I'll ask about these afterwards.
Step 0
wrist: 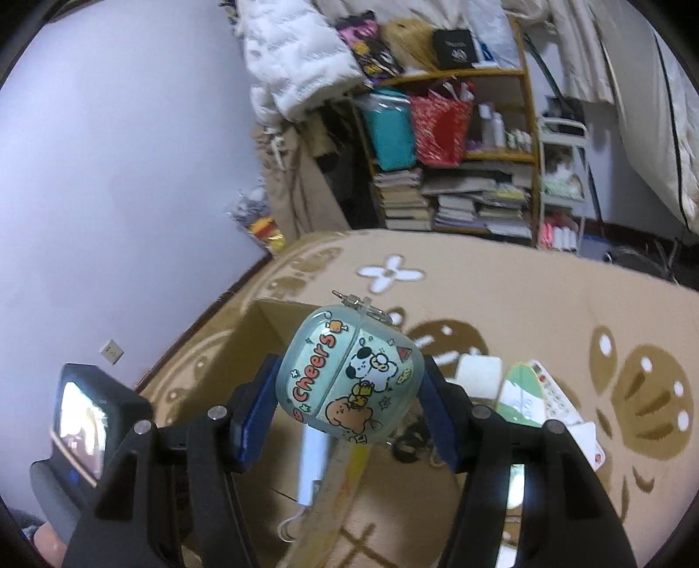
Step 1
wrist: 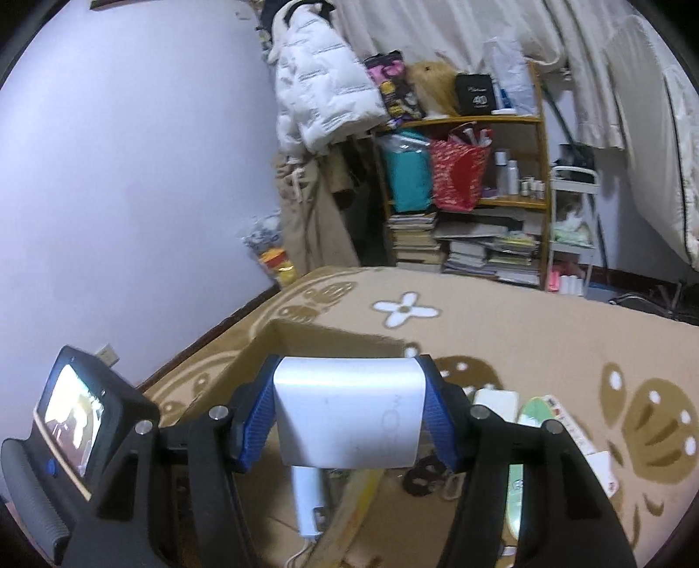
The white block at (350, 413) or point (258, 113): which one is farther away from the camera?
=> Point (258, 113)
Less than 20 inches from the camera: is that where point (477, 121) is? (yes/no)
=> No
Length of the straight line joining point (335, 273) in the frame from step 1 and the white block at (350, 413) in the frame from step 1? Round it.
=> Roughly 21 inches
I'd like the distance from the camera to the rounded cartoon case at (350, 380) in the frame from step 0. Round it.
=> Roughly 4 inches
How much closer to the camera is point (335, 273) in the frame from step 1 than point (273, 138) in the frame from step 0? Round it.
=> 12 inches
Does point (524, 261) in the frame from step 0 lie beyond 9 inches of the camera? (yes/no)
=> Yes
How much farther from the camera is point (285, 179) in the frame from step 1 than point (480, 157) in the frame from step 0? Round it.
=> 9 inches
